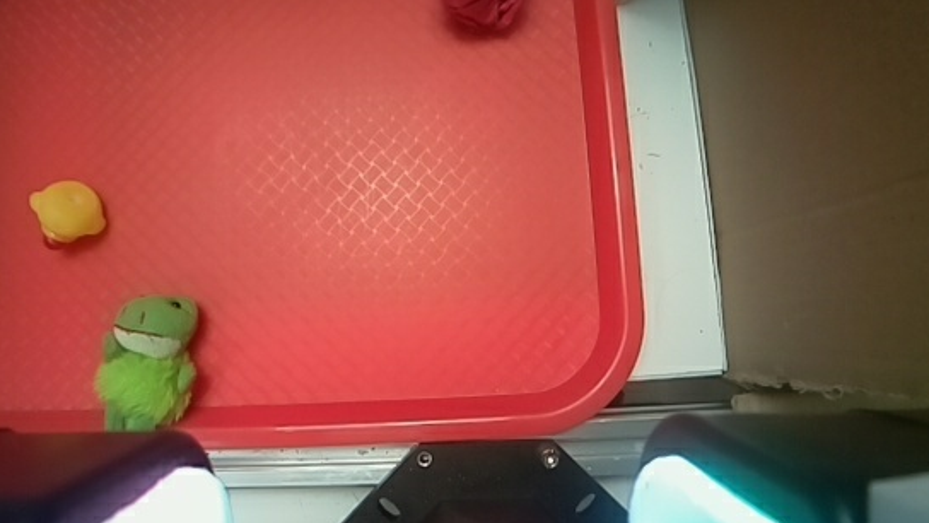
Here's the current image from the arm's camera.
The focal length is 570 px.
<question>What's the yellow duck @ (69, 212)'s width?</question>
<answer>approx. 35 mm</answer>
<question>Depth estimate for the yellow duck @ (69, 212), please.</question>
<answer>approx. 303 mm</answer>
